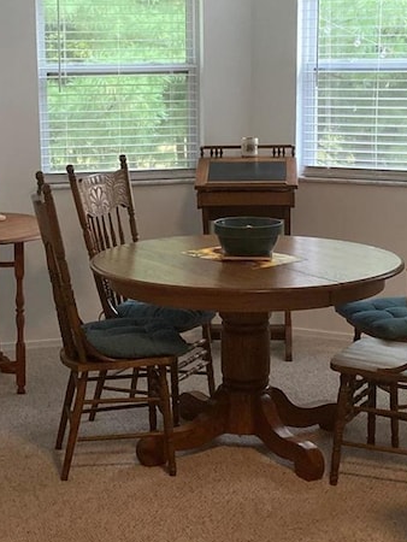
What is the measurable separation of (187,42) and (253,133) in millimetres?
590

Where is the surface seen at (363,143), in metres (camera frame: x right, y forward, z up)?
(0.82, 5.53, 0.65)

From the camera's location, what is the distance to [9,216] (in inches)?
200

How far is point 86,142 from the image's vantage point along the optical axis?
5.49 metres

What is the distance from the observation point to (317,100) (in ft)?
18.4

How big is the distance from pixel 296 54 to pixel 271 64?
5.9 inches

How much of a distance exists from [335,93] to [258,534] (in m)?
2.92

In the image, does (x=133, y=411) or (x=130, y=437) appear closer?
(x=130, y=437)

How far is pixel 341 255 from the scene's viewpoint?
12.9ft

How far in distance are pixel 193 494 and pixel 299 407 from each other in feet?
2.50

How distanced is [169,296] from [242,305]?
0.24 meters

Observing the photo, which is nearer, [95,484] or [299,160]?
[95,484]

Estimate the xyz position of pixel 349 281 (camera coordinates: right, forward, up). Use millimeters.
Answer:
(470, 3468, -32)

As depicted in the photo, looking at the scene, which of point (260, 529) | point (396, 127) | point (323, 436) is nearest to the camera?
point (260, 529)

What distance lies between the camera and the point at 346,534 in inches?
127

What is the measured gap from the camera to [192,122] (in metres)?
5.63

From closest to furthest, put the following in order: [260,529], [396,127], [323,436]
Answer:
[260,529] → [323,436] → [396,127]

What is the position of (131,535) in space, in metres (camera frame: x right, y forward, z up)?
(-0.22, 3.24, -0.79)

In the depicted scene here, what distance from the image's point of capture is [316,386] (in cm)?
473

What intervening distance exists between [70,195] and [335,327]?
153cm

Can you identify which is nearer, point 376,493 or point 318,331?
point 376,493

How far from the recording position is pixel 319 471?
3648mm

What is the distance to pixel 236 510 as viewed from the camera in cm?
341
